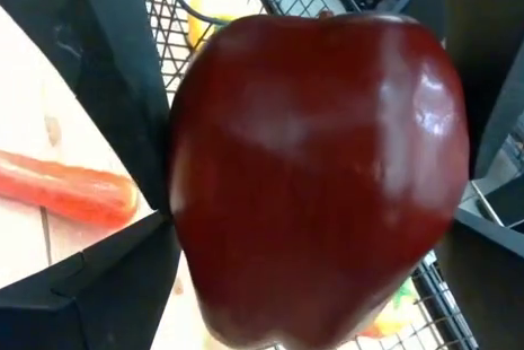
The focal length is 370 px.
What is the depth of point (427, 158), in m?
0.067
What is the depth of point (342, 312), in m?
0.074
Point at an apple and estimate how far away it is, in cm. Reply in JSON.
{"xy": [316, 176], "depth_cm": 6.5}
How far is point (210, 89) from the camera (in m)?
0.071
